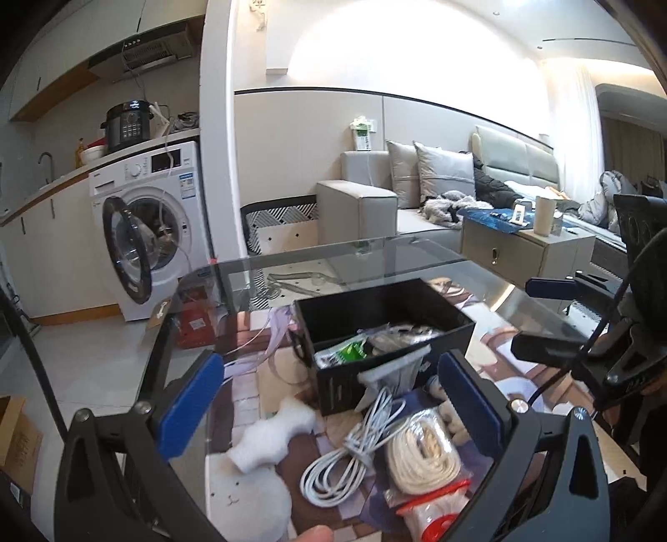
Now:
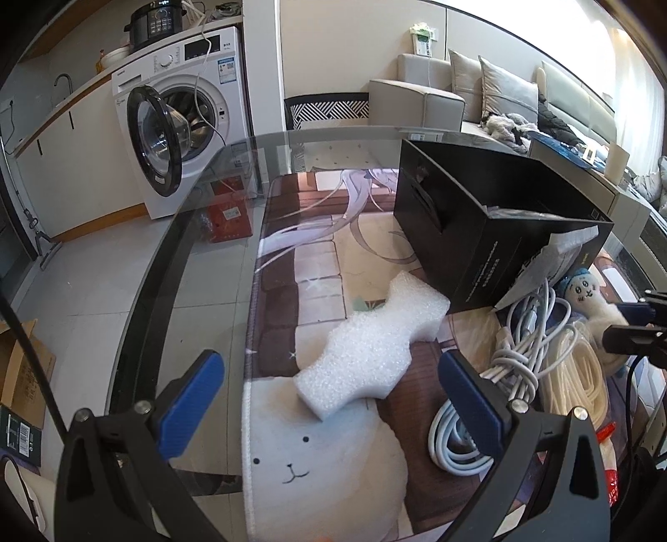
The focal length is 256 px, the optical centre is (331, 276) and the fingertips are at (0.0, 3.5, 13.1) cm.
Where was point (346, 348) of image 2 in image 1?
[252, 438]
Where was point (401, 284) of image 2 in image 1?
[286, 403]
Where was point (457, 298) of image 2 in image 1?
[323, 408]
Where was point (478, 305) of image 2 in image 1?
[344, 409]
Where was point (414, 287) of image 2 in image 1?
[293, 403]
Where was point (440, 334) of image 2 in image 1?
[315, 429]
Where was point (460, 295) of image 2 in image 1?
[323, 407]
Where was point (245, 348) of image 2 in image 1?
[205, 439]
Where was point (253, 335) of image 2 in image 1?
[209, 432]
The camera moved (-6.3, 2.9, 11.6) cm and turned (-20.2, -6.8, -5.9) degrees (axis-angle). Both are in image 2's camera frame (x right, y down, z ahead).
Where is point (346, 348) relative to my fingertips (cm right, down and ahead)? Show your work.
In image 1: (252, 438)
Lens distortion: too large to triangulate
Depth by eye ≈ 11.5 cm
Right of the camera = (x − centre x) × depth ÷ focal length = (346 − 331) × 11.5 ÷ 256 = 0.7 cm
Down from the camera = (y − centre y) × depth ÷ focal length = (348 − 276) × 11.5 ÷ 256 = 3.2 cm
From the fingertips = (right, down, depth) − fingertips = (0.7, 3.2, 11.5) − (0.0, 3.5, 13.1) = (0.7, -0.3, -1.6) cm
If I closed now, would that point be between the fingertips? yes
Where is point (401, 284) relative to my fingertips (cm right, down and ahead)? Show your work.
In image 1: (286, 403)
Lens distortion: too large to triangulate
Depth by eye ≈ 14.2 cm
Right of the camera = (x − centre x) × depth ÷ focal length = (401 − 331) × 14.2 ÷ 256 = 3.9 cm
Down from the camera = (y − centre y) × depth ÷ focal length = (284 − 276) × 14.2 ÷ 256 = 0.4 cm
From the fingertips = (right, down, depth) − fingertips = (3.9, 0.4, 14.2) − (0.0, 3.5, 13.1) = (3.9, -3.1, 1.1) cm
If I closed now, would that point be between the fingertips? no
